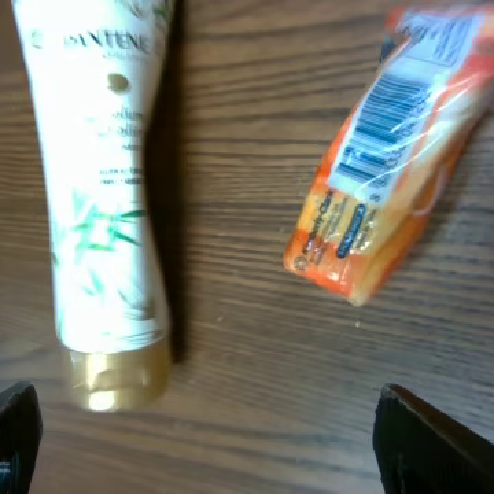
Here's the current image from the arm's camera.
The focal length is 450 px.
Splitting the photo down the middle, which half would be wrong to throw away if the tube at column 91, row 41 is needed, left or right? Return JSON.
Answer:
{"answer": "left"}
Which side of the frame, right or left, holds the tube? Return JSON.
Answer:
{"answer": "left"}
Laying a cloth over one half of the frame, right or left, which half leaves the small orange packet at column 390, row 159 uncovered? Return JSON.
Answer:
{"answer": "left"}
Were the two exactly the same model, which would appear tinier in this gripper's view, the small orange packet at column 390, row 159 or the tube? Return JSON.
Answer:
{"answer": "the tube"}
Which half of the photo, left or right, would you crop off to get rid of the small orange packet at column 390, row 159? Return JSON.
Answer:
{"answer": "right"}
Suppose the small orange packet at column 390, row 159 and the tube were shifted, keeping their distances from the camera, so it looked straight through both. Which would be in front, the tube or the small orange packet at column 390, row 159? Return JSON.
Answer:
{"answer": "the small orange packet"}
